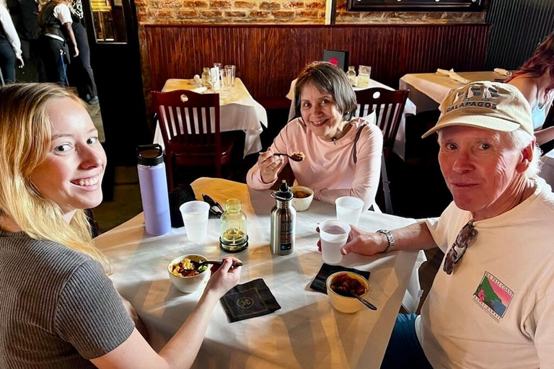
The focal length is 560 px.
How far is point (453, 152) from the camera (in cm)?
129.6
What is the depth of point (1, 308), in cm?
108.0
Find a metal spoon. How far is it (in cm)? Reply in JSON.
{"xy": [212, 262], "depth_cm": 135.6}
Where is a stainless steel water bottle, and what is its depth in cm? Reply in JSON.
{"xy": [283, 222], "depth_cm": 142.2}
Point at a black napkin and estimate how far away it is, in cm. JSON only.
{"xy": [249, 301], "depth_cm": 128.8}
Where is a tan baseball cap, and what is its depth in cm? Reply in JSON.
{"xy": [486, 108], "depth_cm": 124.6}
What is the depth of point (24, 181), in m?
1.129
